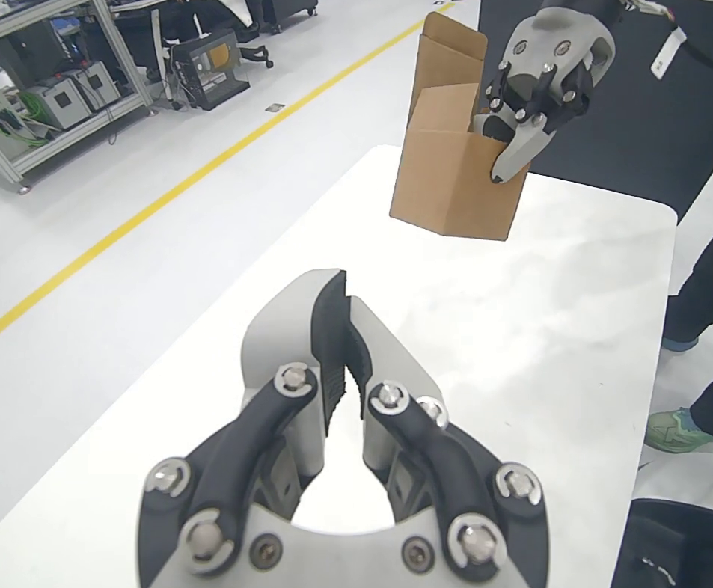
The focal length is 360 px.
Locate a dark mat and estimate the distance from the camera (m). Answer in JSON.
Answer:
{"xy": [622, 90], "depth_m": 0.964}

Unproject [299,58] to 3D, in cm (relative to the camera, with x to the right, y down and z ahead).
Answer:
(-52.5, -217.7, 327.2)

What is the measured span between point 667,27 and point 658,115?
0.220m

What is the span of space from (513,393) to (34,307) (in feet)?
6.620

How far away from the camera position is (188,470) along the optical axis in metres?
0.071

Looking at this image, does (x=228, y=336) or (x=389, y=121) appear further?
(x=389, y=121)

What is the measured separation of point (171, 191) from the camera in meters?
2.028

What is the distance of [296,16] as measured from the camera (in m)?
4.343

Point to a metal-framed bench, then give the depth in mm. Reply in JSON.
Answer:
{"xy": [24, 90], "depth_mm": 2248}

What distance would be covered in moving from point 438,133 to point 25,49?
3657 millimetres

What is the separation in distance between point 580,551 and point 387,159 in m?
0.725

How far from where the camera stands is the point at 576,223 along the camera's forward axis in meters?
0.608

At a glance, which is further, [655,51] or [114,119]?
[114,119]

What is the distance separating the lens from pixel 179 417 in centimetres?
45.5

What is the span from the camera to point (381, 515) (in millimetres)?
366

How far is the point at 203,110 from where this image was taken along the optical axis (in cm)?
274.5

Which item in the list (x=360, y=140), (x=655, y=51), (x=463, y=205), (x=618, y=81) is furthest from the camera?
(x=360, y=140)

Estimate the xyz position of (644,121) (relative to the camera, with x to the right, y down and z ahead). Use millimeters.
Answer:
(802, -480, 987)

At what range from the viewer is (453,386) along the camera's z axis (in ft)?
1.476
